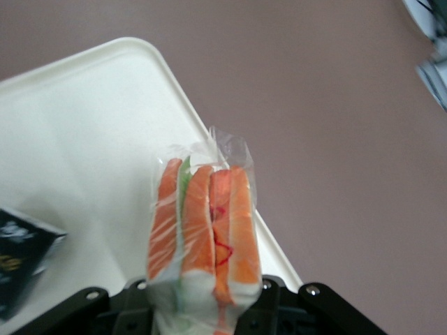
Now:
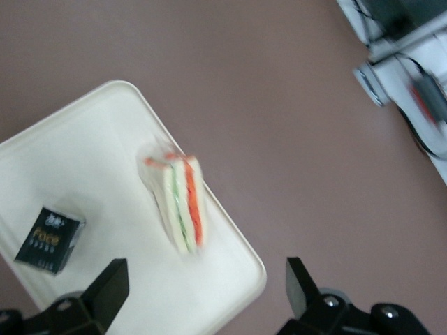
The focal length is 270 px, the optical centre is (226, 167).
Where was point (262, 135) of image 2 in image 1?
[313, 133]
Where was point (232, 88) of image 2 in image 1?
[279, 71]
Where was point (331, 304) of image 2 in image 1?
on the gripper
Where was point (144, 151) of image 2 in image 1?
[160, 138]
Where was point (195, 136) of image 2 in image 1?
[229, 125]
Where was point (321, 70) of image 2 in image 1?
[381, 62]
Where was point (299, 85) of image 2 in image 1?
[357, 77]
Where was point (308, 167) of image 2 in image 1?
[366, 179]
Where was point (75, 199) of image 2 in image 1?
[52, 198]
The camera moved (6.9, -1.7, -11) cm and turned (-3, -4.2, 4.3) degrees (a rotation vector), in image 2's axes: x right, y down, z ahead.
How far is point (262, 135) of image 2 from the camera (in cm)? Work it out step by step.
In image 1: (313, 133)
Lens distortion: small
Corrected for the turn = (313, 133) rotated by (3, 4.2, -4.3) degrees = (333, 110)
Shift in x = 333 - 262 = 71 px
Pixels from centre = 333 - 226 = 107 px
Depth = (focal length * move right - pixels from centre * move ahead) / shift = (270 * 6.9 - 107 * (-11)) / 71 = (1863 - (-1177)) / 71 = 3040 / 71 = 42.8 cm
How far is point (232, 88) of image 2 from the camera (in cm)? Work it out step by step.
In image 1: (279, 71)
Lens distortion: small
Corrected for the turn = (279, 71) rotated by (3, 4.2, -4.3) degrees = (293, 48)
Shift in x = 293 - 232 = 61 px
Pixels from centre = 293 - 226 = 67 px
Depth = (focal length * move right - pixels from centre * move ahead) / shift = (270 * 6.9 - 67 * (-11)) / 61 = (1863 - (-737)) / 61 = 2600 / 61 = 42.6 cm
